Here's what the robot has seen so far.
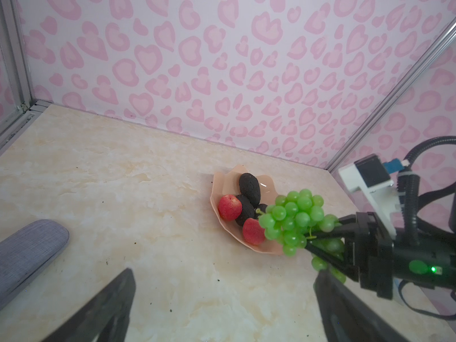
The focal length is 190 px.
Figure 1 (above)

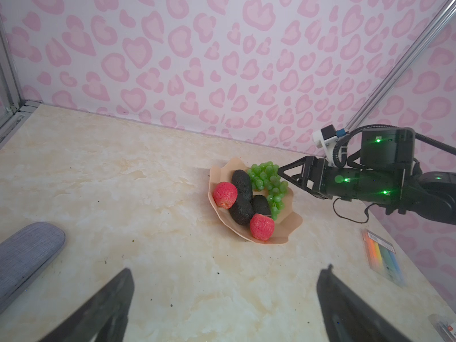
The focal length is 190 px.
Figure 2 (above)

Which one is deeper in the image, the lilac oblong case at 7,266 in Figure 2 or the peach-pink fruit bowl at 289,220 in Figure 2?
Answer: The peach-pink fruit bowl
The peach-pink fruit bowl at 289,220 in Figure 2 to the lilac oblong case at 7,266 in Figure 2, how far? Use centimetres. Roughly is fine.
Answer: About 51cm
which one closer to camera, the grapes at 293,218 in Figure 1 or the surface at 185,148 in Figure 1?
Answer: The grapes at 293,218 in Figure 1
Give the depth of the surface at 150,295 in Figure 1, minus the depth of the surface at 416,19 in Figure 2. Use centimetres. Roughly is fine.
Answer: -34cm
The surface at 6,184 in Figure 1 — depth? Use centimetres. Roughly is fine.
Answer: About 34cm
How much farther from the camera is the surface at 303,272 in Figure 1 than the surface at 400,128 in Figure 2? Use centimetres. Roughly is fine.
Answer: 16cm
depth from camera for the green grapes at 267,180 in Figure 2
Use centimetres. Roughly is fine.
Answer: About 53cm
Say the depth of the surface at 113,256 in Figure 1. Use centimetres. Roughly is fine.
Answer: About 33cm
